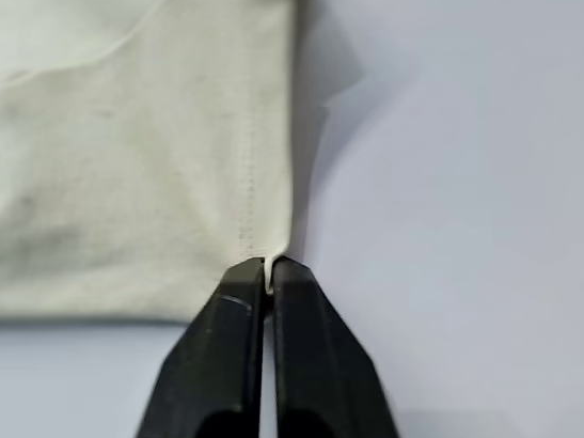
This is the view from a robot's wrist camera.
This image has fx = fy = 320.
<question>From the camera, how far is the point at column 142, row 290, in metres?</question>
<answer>0.093</answer>
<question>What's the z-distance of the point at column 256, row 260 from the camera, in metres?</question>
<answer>0.084</answer>
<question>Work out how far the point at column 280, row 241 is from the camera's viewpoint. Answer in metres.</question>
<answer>0.094</answer>
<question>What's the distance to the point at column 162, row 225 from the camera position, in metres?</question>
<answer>0.097</answer>
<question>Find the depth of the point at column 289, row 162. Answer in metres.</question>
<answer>0.100</answer>
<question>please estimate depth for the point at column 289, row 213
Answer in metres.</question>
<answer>0.096</answer>
